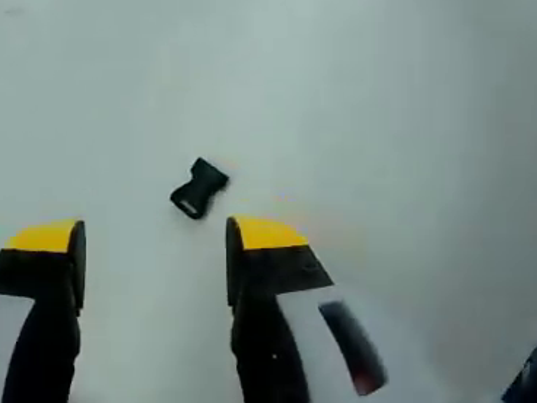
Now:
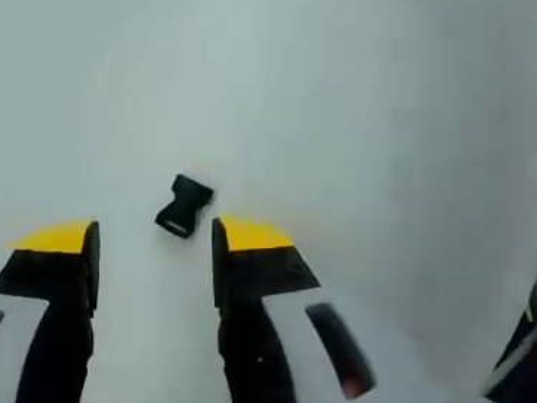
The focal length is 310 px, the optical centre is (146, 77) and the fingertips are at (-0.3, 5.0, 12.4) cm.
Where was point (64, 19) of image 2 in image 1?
[120, 12]
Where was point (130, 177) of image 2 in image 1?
[155, 156]
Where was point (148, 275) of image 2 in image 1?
[155, 251]
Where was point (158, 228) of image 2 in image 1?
[172, 206]
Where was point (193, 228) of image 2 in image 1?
[205, 210]
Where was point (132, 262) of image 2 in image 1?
[142, 236]
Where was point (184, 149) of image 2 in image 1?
[209, 136]
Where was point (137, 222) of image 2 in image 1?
[154, 199]
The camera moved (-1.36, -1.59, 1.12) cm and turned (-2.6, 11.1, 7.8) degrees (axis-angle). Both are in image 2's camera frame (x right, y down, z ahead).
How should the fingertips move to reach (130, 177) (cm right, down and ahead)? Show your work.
In image 1: (155, 156)
Lens distortion: small
With the camera's turn undone = (155, 156) rotated by (2.6, -11.1, -7.8) degrees = (105, 144)
Parallax in y = 144 − 177 = -33 px
Pixels from centre = 144 − 77 = 67 px
Depth = (focal length × move down − pixels from centre × move ahead) / parallax = (310 × (-1.59) − 67 × 1.12) / (-33) = (-492.9 − 75.04) / (-33) = -567.94 / (-33) = 17.2 cm
Right of the camera ≈ -0.9 cm
Down from the camera ≈ 5.8 cm
Offset = (right, down, depth) − fingertips = (-0.9, 5.8, 17.2) − (-0.3, 5.0, 12.4) = (-0.6, 0.8, 4.8) cm
Would the fingertips close on that exact spot? no
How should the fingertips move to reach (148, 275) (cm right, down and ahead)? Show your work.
In image 1: (155, 251)
Lens distortion: too large to triangulate
Depth ≈ 14.2 cm
Right of the camera ≈ 0.1 cm
Down from the camera ≈ 10.6 cm
Offset = (right, down, depth) − fingertips = (0.1, 10.6, 14.2) − (-0.3, 5.0, 12.4) = (0.4, 5.6, 1.8) cm
Would the fingertips close on that exact spot? no
